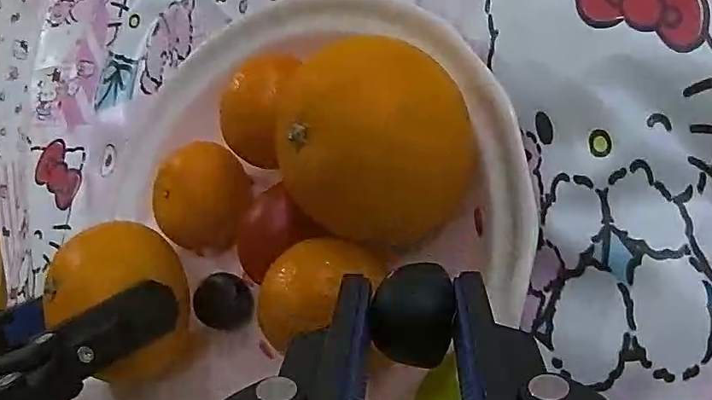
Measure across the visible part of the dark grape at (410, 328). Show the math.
Actual size ≈ 2.4 cm
Endpoints: (407, 365), (416, 264)
Apparent size = √((416 - 407)² + (365 - 264)²) = 101 px
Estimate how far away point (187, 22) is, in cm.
25.6
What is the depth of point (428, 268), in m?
0.122
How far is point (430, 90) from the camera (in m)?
0.145
